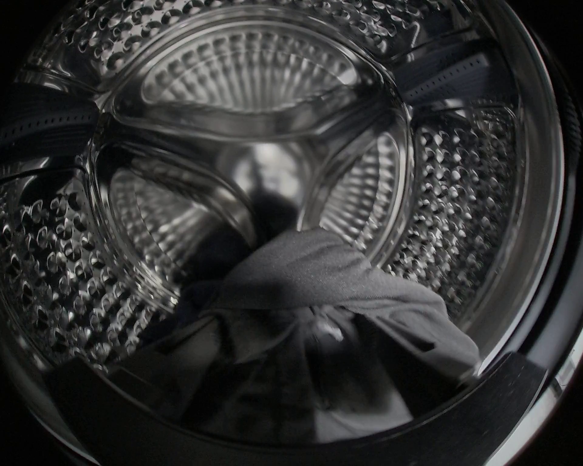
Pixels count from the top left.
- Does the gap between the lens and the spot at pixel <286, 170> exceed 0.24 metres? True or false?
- false
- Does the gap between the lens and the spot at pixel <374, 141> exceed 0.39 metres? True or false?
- false
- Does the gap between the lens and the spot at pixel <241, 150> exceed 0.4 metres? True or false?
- false
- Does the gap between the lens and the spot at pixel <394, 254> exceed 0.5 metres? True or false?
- false
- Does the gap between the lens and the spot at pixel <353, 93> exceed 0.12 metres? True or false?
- true
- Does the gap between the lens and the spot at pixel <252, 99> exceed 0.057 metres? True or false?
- true
